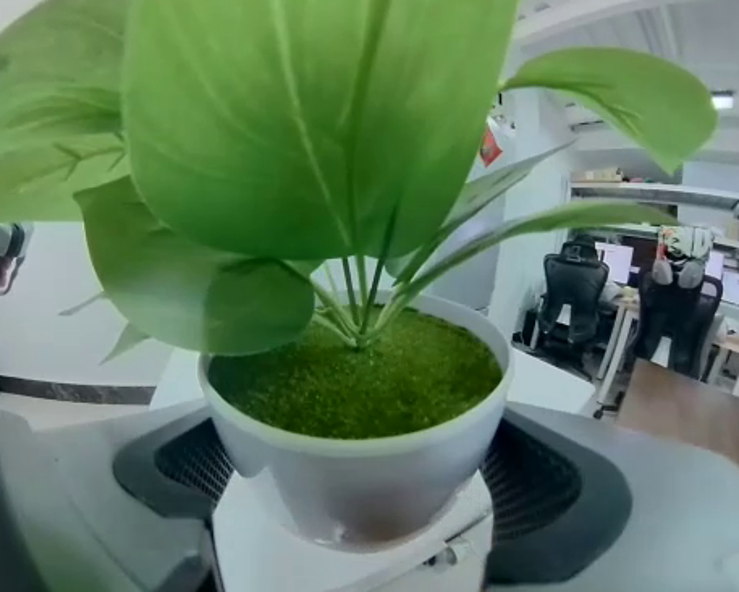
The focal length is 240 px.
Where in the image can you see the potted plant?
[361,421]

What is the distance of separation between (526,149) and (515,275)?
100.5 centimetres

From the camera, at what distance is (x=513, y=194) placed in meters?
1.611

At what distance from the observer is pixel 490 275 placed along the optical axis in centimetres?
107.2

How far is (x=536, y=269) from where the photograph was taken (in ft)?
6.972

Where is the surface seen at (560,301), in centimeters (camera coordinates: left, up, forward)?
(-142.3, -5.5, 157.9)

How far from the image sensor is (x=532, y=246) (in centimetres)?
195.9

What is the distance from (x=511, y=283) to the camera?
186.1 centimetres

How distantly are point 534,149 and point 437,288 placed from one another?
1.754 meters

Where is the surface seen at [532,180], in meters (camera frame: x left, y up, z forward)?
(-1.444, 0.999, 1.807)

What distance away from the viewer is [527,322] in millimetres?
2245

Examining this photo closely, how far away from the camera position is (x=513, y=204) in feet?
5.371

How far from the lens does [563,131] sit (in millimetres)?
2141
